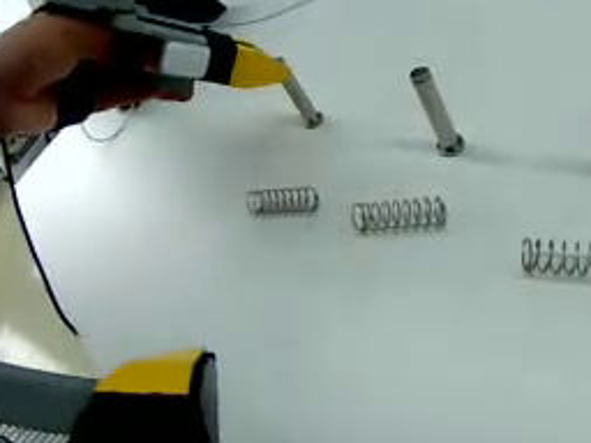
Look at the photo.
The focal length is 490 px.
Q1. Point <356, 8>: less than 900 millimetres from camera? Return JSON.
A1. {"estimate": true}

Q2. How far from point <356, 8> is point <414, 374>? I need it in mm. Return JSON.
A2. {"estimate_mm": 394}

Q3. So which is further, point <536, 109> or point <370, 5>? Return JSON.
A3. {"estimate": "point <370, 5>"}

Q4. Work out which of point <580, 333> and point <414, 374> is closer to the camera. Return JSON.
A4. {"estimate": "point <580, 333>"}

